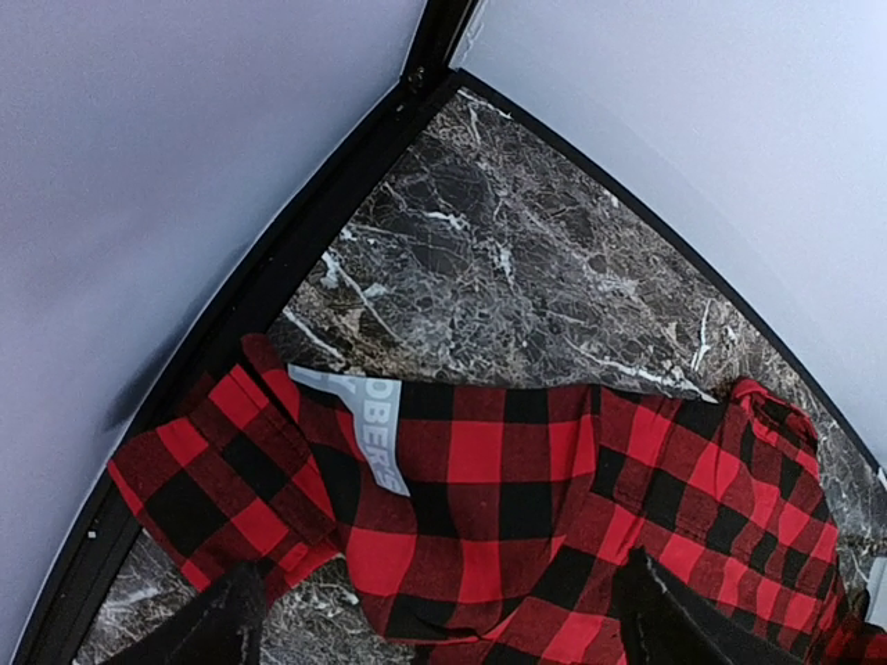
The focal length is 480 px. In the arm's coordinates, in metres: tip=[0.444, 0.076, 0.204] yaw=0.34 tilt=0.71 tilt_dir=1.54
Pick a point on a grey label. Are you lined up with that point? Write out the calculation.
Grey label: pixel (370, 401)
Going straight down, the gripper lands at: (357, 508)
Offset right in the picture ≈ 0.014 m
Offset up in the picture ≈ 0.059 m
Picture right, in the arm's axes = (cos(yaw), sin(yaw)) = (cos(0.34), sin(0.34)) = (0.943, 0.333)
Picture up, in the arm's axes = (-sin(yaw), cos(yaw)) = (-0.333, 0.943)
Move = offset right × picture right + offset up × picture up = 0.014 × (0.943, 0.333) + 0.059 × (-0.333, 0.943) = (-0.006, 0.060) m
Goal = tip + move = (0.444, 0.076) + (-0.006, 0.060) = (0.438, 0.136) m
Length of the move = √((-0.006)² + 0.060²) = 0.060 m
Lined up (within 0.02 m)? 0.060 ≥ 0.02, so no
